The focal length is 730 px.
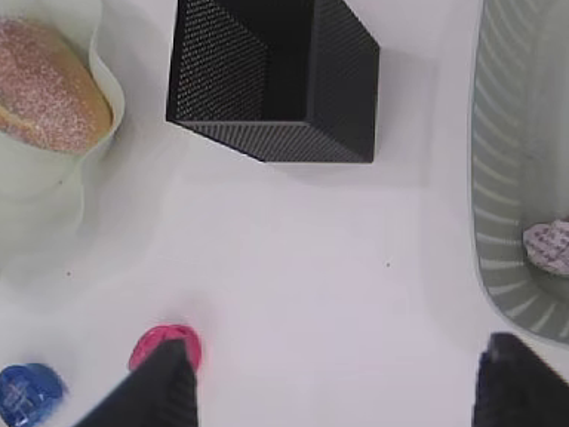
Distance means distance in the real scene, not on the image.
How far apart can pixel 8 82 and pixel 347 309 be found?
24.3cm

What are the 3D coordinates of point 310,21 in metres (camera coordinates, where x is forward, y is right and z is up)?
(0.400, 0.014, 0.106)

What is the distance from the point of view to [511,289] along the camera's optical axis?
0.33m

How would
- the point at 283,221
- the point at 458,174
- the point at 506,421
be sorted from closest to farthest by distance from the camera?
the point at 506,421
the point at 458,174
the point at 283,221

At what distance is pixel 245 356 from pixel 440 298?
0.403ft

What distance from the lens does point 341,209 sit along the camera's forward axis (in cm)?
42.6

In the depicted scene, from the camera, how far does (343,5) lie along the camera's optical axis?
360mm

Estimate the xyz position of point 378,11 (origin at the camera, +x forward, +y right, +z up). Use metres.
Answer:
(0.433, 0.057, 0.122)

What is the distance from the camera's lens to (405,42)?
424 mm

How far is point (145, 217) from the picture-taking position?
1.567 feet

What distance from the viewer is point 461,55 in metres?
0.41

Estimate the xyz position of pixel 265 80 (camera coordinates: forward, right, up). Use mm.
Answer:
(445, -11, 81)

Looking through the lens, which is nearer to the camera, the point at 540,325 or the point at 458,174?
the point at 540,325

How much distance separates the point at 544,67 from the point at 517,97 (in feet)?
0.09

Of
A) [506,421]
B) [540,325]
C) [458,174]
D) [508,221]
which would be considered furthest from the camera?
[458,174]

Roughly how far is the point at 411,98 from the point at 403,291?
112 mm

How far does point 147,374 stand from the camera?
104 millimetres

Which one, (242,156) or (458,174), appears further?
(242,156)

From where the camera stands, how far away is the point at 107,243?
48.6 centimetres

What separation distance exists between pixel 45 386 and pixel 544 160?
333 mm

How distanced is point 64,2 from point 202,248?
181mm

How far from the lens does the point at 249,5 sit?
38.1 centimetres

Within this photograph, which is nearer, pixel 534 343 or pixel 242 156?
pixel 534 343
